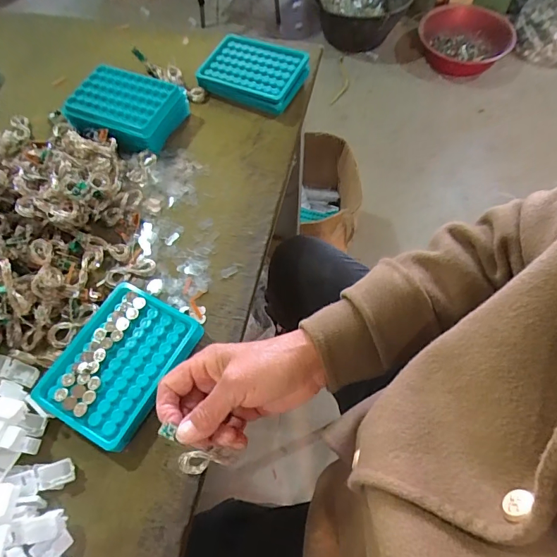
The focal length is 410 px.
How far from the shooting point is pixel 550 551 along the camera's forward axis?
0.17m

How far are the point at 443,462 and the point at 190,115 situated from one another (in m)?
0.49

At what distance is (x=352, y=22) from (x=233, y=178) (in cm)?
141.5

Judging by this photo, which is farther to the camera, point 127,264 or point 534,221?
point 127,264

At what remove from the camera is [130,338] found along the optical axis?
379mm

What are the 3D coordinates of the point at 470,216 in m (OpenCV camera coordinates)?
(0.644, -0.207, 1.361)

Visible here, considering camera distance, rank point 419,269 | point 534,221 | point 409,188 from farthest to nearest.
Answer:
point 409,188 → point 419,269 → point 534,221

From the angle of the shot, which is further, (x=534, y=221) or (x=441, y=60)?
(x=441, y=60)

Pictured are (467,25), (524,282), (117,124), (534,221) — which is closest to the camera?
(524,282)

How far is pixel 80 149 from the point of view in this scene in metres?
0.45

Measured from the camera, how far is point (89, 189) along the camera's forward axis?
415 mm

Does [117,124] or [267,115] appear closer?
[117,124]

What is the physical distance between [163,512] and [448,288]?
293 mm

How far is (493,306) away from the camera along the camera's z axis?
22.4cm

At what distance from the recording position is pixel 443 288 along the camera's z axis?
1.059ft

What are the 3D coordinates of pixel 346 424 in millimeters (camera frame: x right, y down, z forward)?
(70, 150, 415)

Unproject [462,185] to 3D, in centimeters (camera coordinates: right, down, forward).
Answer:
(62.1, -31.3, 137.2)

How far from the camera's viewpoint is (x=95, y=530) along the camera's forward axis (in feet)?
1.07

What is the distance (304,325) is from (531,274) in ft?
0.52

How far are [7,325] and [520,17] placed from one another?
1912 mm

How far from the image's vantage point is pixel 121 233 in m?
0.45

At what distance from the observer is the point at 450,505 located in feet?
0.66

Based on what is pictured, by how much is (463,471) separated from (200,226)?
0.35 metres
